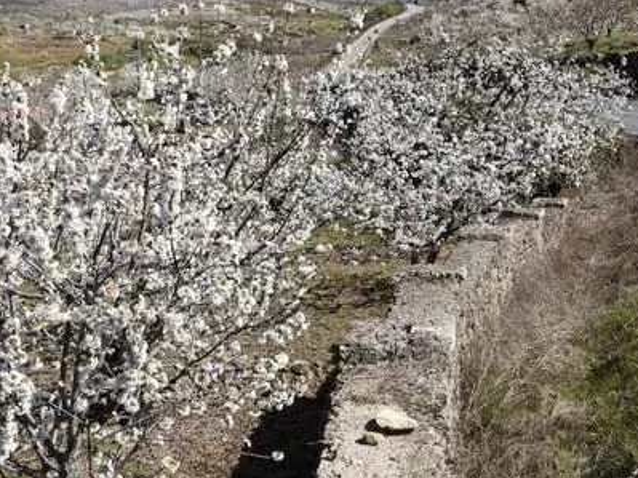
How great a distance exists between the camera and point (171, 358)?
25.0ft

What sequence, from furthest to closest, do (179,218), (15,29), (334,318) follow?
1. (15,29)
2. (334,318)
3. (179,218)

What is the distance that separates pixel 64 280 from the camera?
5.92 meters

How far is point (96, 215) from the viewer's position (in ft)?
21.5

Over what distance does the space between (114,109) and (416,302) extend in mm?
3399

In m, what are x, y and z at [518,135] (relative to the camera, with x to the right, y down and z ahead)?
(3.75, -1.95, 17.03)

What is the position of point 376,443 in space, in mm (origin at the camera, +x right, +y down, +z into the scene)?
(406, 1410, 6443)

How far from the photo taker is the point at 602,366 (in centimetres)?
927

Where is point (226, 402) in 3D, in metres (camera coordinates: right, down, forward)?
(-0.72, 1.28, 7.44)

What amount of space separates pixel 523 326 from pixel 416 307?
7.55ft

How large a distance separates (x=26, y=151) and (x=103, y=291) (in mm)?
2368

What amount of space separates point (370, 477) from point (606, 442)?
266 centimetres

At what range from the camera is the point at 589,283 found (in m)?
12.8

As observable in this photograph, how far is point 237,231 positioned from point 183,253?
1.45m

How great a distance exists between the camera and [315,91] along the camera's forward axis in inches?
350

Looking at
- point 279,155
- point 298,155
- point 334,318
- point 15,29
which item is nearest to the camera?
point 279,155

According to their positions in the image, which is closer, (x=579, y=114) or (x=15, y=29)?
(x=579, y=114)

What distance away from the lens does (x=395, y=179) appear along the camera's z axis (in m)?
13.7

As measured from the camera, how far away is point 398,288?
31.6 ft

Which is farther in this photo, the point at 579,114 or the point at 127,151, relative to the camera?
the point at 579,114

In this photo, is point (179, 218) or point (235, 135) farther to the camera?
point (235, 135)

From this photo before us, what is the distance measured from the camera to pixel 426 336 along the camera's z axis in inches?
318

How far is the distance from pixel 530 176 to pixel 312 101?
8468mm
